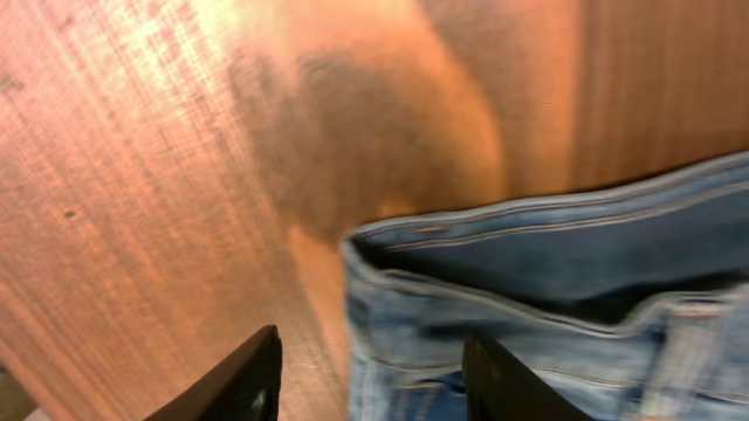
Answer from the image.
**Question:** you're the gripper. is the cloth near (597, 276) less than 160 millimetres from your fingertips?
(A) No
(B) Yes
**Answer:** (B) Yes

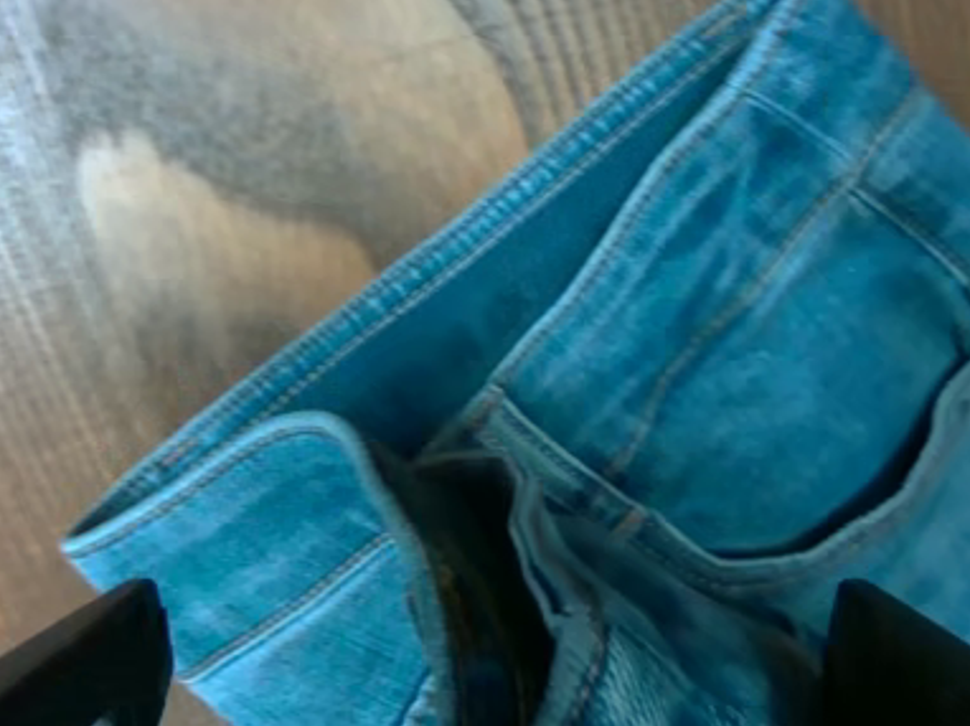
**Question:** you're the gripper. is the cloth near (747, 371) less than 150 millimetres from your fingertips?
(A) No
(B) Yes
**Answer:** (B) Yes

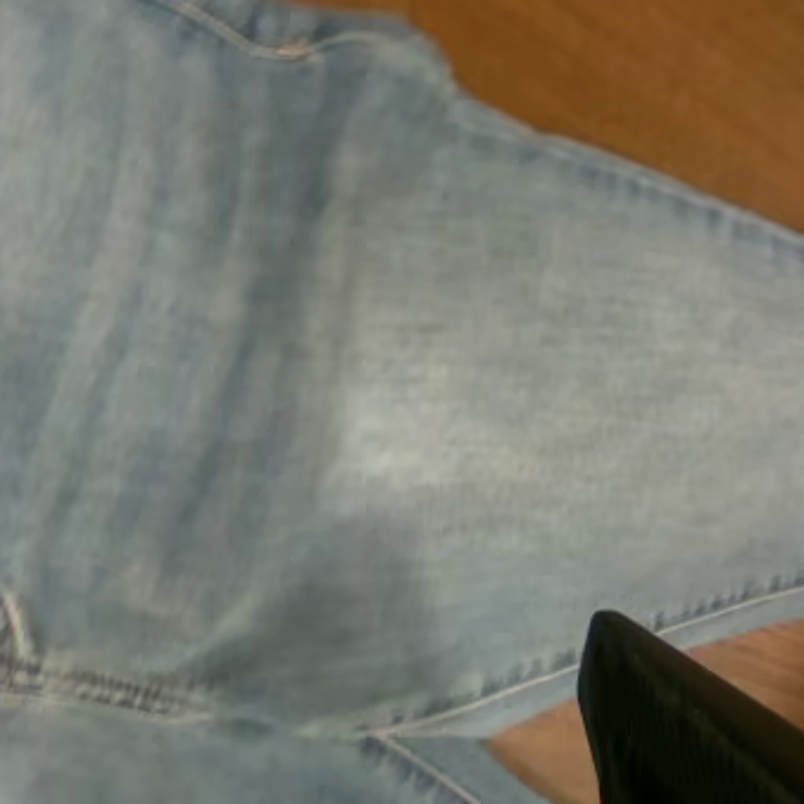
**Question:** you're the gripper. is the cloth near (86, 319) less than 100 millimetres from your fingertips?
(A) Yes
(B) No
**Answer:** (B) No

